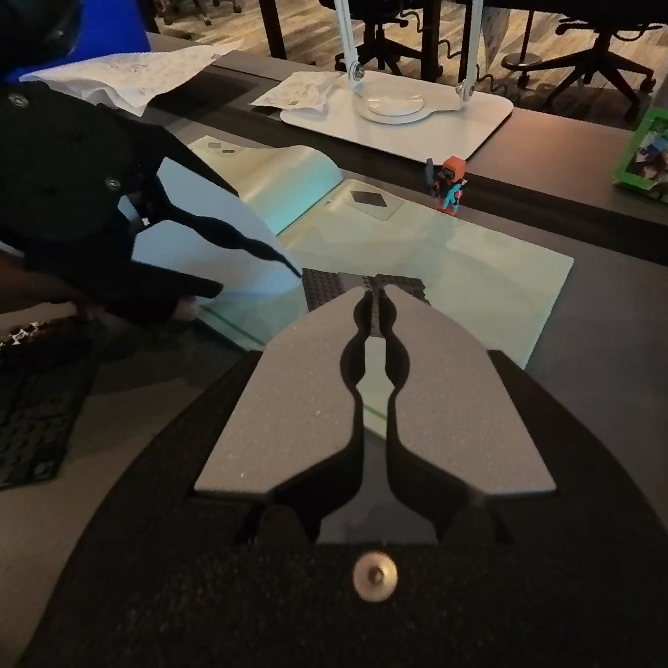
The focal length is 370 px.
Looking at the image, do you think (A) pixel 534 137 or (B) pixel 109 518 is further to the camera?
(A) pixel 534 137

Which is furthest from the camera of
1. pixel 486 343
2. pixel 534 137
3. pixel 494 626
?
pixel 534 137

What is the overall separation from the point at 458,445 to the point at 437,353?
28 millimetres

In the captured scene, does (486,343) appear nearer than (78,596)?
No

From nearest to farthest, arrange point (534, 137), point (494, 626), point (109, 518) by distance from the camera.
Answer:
point (494, 626)
point (109, 518)
point (534, 137)

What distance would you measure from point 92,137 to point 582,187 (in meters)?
0.33

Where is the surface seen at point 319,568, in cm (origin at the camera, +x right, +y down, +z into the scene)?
(-0.1, 3.1, 5.2)

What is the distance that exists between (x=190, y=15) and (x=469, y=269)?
4621 mm

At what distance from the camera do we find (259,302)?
249 millimetres

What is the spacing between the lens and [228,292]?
7.75 inches

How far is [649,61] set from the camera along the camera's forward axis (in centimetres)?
198.7

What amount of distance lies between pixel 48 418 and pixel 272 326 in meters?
0.12

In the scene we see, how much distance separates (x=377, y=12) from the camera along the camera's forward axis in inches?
71.98

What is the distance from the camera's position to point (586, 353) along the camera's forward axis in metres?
0.20

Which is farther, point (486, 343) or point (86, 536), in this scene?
point (486, 343)

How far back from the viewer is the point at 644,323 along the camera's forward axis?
202 mm

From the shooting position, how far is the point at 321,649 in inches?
1.80

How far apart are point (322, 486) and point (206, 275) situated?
145mm

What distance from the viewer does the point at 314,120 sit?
399mm

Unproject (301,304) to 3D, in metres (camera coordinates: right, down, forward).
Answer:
(-0.019, -0.020, 0.243)

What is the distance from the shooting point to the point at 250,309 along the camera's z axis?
0.808 ft

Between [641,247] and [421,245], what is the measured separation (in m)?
0.15

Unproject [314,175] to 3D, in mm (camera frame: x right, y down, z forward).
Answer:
(-14, -132, 308)
